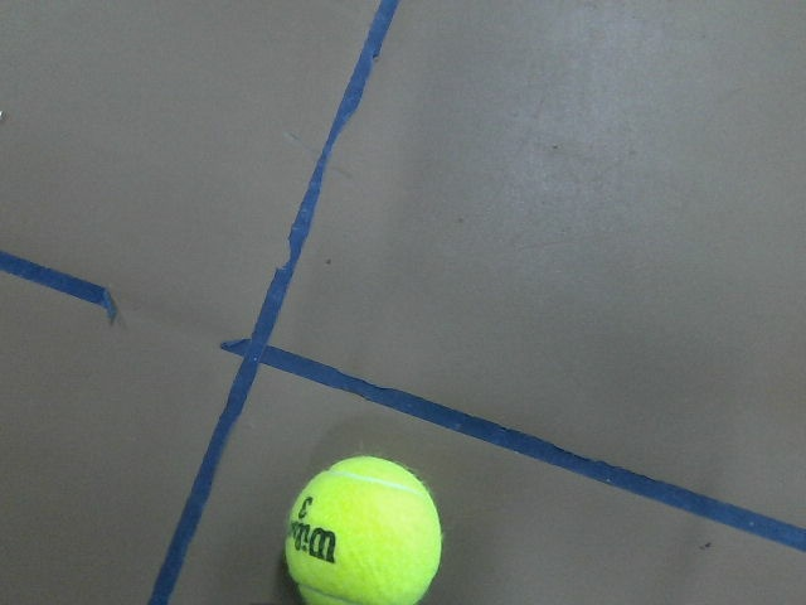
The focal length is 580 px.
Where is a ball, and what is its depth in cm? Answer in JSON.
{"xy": [365, 535], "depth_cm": 23.0}
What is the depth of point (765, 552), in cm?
28.0
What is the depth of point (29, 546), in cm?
30.0
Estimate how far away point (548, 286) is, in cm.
30.6
